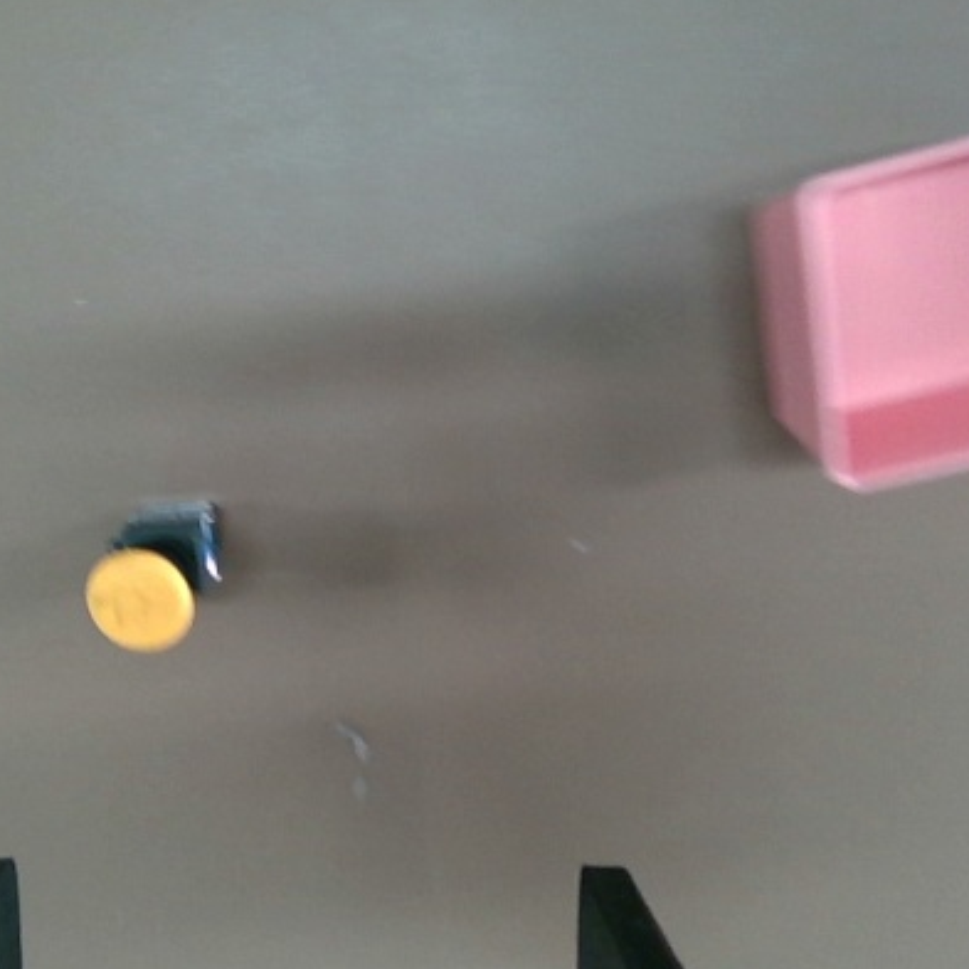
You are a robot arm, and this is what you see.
If you guide a person facing the camera toward the yellow button at pixel [146, 597] by clock directions, with 12 straight ahead, is it closer to 9 o'clock or 3 o'clock?
Answer:
3 o'clock
If this photo were flipped top-to-bottom, on which side would the yellow button at pixel [146, 597] appear, left or right?
Answer:
left
